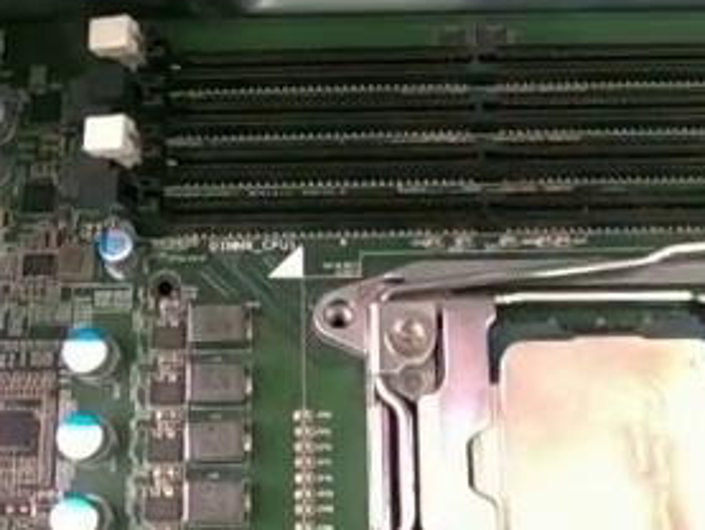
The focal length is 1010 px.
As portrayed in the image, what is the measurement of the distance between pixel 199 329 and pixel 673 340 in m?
0.084

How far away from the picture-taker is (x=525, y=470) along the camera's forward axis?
0.171m

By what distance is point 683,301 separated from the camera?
18.3cm

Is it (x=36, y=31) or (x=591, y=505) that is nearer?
(x=591, y=505)

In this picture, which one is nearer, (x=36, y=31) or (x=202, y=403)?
(x=202, y=403)

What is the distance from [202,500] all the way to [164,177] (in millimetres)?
60

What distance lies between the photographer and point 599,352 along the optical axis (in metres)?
0.177

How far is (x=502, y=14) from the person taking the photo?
8.03 inches

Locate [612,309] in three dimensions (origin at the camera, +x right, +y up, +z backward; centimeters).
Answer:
(4.7, -0.8, -18.4)

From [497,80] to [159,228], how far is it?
0.071m

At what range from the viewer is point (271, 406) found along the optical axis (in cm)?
18.1

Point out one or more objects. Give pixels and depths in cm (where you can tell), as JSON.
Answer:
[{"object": "thin wire lever", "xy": [579, 266]}, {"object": "cpu cover", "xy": [449, 457], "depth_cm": 17.3}]

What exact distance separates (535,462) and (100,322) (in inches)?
3.21

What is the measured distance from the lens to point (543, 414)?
6.85 inches

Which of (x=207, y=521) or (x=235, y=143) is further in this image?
(x=235, y=143)

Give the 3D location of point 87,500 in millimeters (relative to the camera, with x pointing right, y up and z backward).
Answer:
(-44, -39, -168)

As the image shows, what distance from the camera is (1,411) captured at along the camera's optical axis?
17.9cm

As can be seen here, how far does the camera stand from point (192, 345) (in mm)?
179
